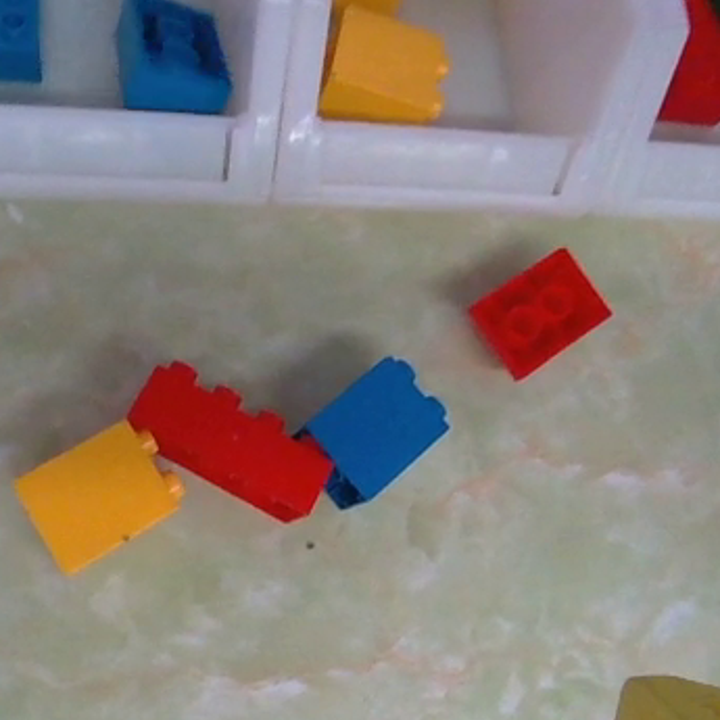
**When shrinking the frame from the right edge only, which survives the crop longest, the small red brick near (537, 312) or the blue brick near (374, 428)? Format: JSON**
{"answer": "the blue brick"}

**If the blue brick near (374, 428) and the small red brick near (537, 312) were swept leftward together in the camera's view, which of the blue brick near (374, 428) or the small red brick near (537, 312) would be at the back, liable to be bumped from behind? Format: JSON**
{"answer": "the small red brick"}

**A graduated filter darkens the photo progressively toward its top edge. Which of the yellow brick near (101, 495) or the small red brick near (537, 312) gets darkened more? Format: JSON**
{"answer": "the small red brick"}

